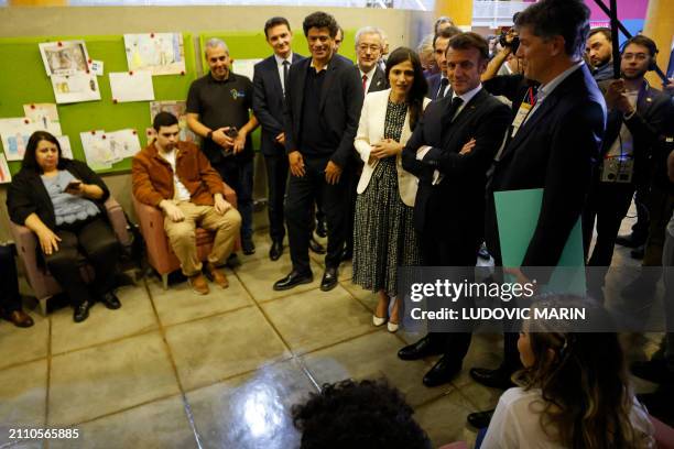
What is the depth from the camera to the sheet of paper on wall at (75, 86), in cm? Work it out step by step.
Edge pixels: (52, 90), (98, 85)
Physical size across the line of sight ≈ 32.0 cm
Size in the image = √((98 - 52)² + (90 - 85)²) = 46 px
Focal length ≈ 470 px
Distance = focal length · physical size / size in the image = 470 · 32.0 / 46 = 327.0 cm
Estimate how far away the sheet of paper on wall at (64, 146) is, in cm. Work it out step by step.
Edge pixels: (62, 135), (69, 158)
Physical size across the line of sight ≈ 17.2 cm
Size in the image = √((69 - 62)² + (158 - 135)²) = 24 px
Distance = focal length · physical size / size in the image = 470 · 17.2 / 24 = 336.8 cm
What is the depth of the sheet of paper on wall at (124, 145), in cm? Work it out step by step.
Edge pixels: (109, 148), (140, 142)
Physical size across the line of sight ≈ 23.8 cm
Size in the image = √((140 - 109)² + (148 - 142)²) = 32 px
Distance = focal length · physical size / size in the image = 470 · 23.8 / 32 = 349.6 cm
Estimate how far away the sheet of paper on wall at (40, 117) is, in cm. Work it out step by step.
Edge pixels: (24, 115), (59, 115)
Physical size across the line of sight ≈ 24.2 cm
Size in the image = 59 - 24 = 35 px
Distance = focal length · physical size / size in the image = 470 · 24.2 / 35 = 325.0 cm
